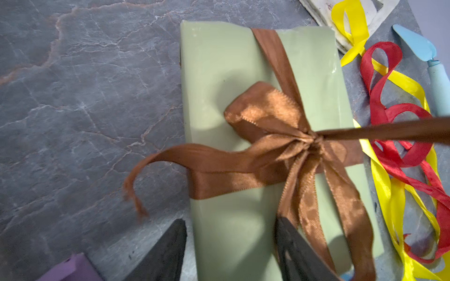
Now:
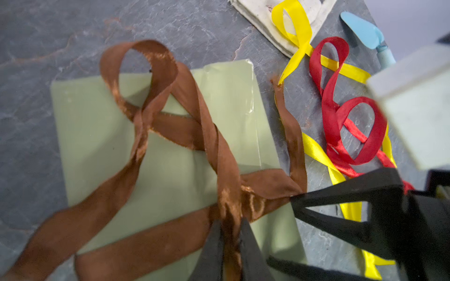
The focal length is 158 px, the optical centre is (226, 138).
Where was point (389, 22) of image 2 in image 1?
[441, 42]
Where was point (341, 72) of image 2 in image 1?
[389, 77]
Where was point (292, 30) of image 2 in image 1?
[348, 29]
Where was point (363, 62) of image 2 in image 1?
[411, 74]
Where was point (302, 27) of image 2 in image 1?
[358, 27]
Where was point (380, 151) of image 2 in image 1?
[425, 161]
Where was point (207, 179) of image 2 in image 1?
hidden
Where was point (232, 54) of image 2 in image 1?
hidden
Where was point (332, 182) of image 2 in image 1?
[374, 178]
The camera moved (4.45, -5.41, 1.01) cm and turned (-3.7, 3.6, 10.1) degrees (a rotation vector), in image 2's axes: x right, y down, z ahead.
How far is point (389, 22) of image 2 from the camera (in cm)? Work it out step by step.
Match in image 1: (441, 42)
Lens distortion: small, but non-square pixels can throw off triangulation
Estimated depth ~ 33.0 cm
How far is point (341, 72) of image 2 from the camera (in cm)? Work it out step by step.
Match in image 1: (389, 77)
Lens distortion: small
Corrected for the turn = (389, 77) rotated by (3.7, -3.6, -10.1) degrees = (361, 43)
Parallax in y = 43 - 72 = -29 px
Pixels from centre = 43 - 138 = -95 px
Depth = (focal length * move down - pixels from centre * move ahead) / parallax = (158 * (-5.41) - (-95) * 1.01) / (-29) = (-854.78 - (-95.95)) / (-29) = -758.83 / (-29) = 26.2 cm
